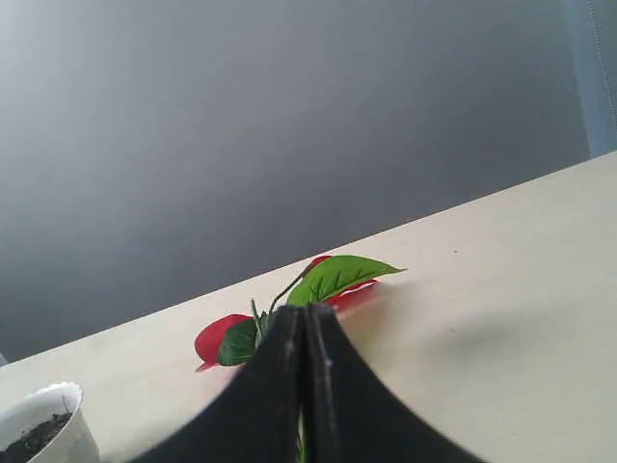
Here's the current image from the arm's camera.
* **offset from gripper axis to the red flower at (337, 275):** 3 cm to the right / 14 cm down
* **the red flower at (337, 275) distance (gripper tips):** 33 cm
